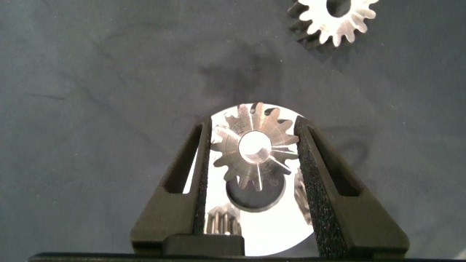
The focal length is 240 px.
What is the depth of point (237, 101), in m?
0.19
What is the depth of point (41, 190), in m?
0.20
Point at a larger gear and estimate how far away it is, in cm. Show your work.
Pixel: (253, 146)
Endpoints: (250, 181), (261, 103)
Size in pixels = √((261 - 250)² + (181 - 103)²) = 79 px
Physical size ≈ 3.9 cm
Depth = focal length · physical size / size in pixels = 240 · 3.9 / 79 = 11.8 cm
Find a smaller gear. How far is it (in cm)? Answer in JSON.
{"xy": [319, 25], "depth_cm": 14.9}
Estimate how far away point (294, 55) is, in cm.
18.3
